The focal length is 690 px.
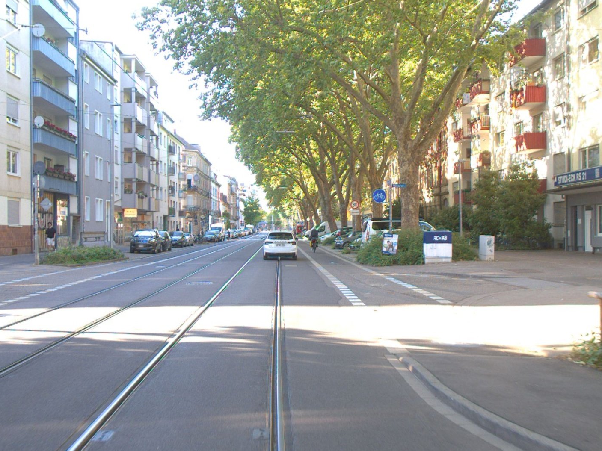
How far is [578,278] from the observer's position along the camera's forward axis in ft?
68.8

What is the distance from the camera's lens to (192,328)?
10.8 meters

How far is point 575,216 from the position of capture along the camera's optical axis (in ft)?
131

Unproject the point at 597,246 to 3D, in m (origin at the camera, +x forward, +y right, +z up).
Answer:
(37.04, 15.73, -1.04)

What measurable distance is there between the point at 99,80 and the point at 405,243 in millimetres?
37079

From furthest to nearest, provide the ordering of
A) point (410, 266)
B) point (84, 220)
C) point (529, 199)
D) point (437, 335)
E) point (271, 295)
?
point (84, 220)
point (529, 199)
point (410, 266)
point (271, 295)
point (437, 335)

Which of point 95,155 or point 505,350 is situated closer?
point 505,350

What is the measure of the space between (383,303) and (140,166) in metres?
60.4

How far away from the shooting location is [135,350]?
879 centimetres

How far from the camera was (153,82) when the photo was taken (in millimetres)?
76692

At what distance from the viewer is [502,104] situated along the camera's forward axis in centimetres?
5297

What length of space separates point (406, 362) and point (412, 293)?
8.31 m

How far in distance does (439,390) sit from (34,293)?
43.1ft

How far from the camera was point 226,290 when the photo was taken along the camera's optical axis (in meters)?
17.5

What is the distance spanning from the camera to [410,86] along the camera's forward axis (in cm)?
3790

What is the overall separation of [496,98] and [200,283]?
40.6 metres

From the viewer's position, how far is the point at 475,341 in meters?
9.87

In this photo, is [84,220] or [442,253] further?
[84,220]

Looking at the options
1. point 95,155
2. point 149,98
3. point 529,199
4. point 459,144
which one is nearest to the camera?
point 529,199

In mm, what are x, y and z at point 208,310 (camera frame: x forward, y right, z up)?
(13302, -1792, -1578)

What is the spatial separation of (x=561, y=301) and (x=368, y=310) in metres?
4.15

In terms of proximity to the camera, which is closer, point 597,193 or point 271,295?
point 271,295

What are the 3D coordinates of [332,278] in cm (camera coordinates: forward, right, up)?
(2177, 100, -158)
